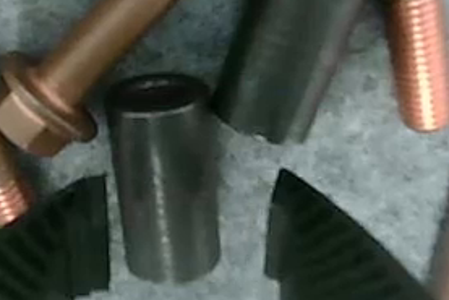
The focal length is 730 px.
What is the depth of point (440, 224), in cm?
14.8
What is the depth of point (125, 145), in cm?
12.3
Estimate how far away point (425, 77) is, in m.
0.13
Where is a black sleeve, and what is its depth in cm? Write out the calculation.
Pixel: (162, 180)
Opposite edges: (158, 73), (182, 282)
Apparent span = √((182 − 158)² + (282 − 73)²) = 210 px
Actual span ≈ 3.8 cm
Distance from the camera = focal length × actual span / apparent span = 730 × 3.8 / 210 = 13.2 cm
